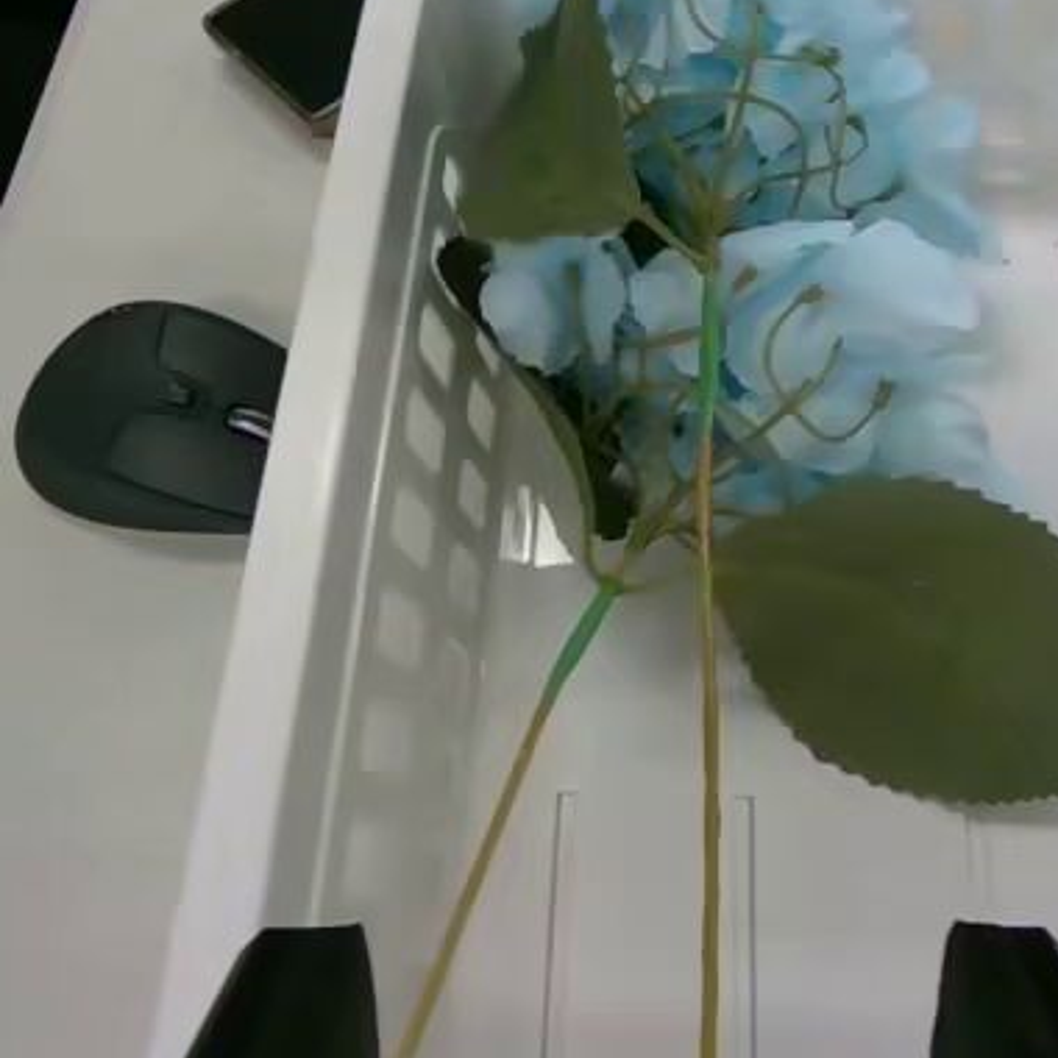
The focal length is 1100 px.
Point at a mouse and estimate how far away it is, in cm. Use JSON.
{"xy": [151, 407], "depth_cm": 33.4}
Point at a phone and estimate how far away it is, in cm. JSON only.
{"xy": [290, 12], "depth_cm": 44.2}
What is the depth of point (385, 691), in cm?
25.1
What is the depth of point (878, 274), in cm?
26.5
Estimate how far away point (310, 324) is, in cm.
24.9
